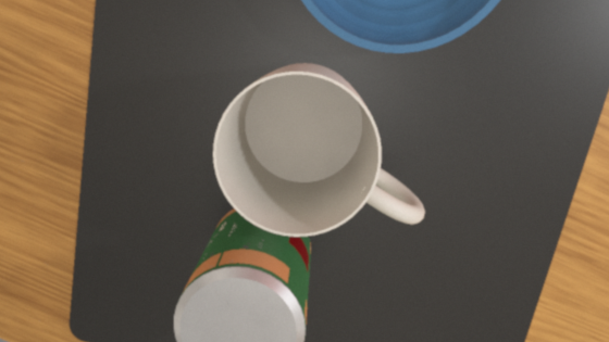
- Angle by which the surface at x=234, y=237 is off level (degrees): 90
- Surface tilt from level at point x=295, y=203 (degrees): 88
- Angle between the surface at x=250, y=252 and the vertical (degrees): 0
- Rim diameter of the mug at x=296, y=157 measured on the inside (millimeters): 79
